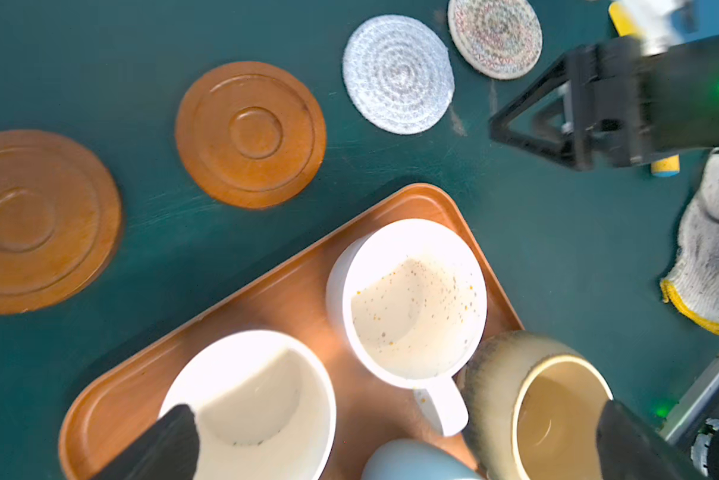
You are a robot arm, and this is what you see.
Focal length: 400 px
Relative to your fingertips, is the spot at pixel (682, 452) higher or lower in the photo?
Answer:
lower
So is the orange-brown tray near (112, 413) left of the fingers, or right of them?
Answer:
left
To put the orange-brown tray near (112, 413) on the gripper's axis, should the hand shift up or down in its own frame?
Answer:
down
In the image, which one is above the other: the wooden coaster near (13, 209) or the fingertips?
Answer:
the wooden coaster near (13, 209)
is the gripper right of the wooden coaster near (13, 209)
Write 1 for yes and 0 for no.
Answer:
1
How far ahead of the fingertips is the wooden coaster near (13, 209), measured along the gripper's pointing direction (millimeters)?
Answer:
160 millimeters
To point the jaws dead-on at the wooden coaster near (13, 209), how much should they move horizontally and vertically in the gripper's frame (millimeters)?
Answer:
237 millimeters to the left; 35 millimeters down
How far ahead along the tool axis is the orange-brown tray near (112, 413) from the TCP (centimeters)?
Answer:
10.6 centimeters
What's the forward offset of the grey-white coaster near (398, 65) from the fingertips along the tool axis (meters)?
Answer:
0.301 meters
